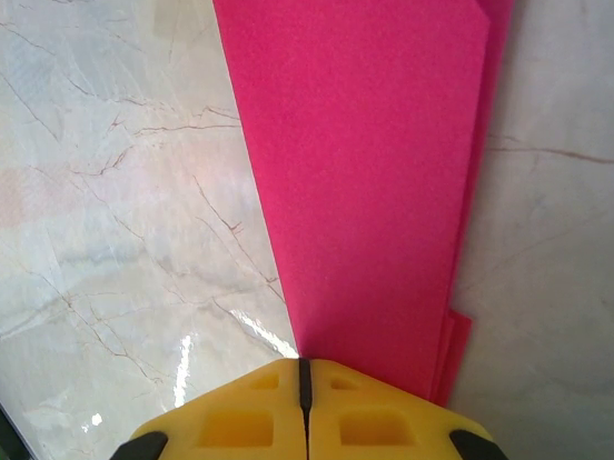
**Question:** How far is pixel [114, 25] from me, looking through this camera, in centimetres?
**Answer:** 10.7 centimetres or so.

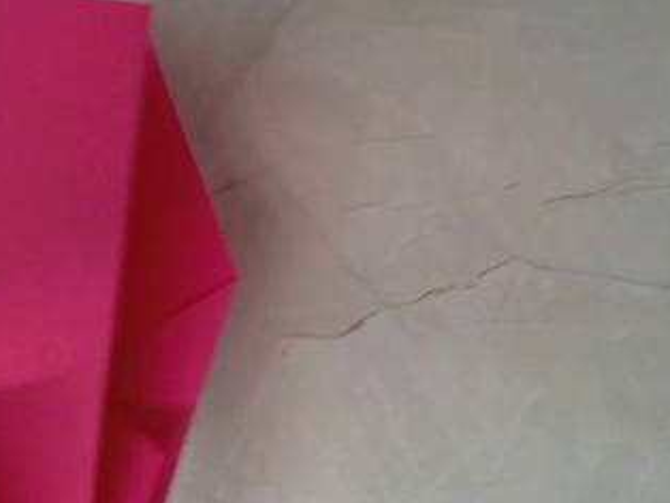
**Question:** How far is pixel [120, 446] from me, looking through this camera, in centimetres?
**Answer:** 19.4 centimetres or so.

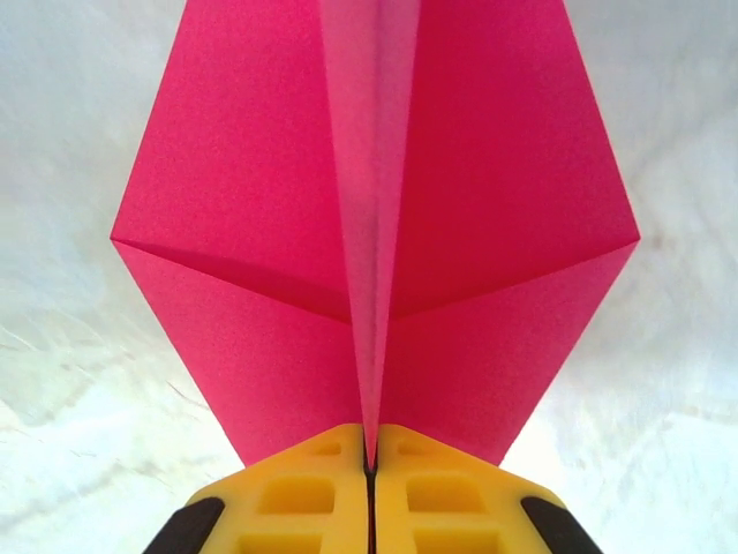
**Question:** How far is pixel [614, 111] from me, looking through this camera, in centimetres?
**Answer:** 10.9 centimetres or so.

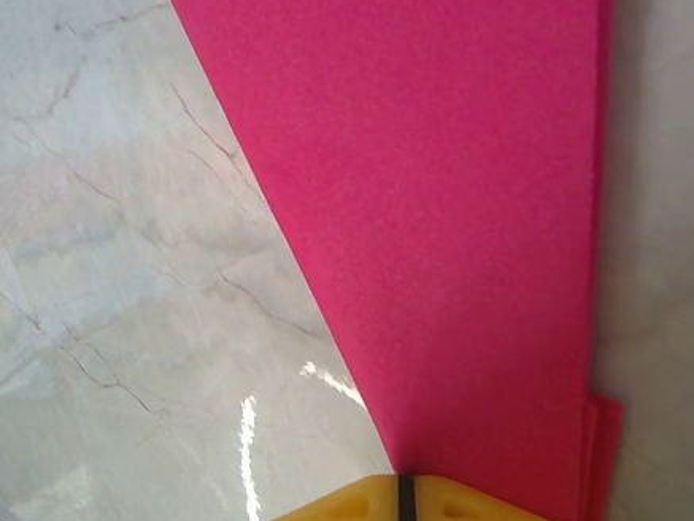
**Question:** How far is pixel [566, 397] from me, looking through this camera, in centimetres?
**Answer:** 6.9 centimetres or so.

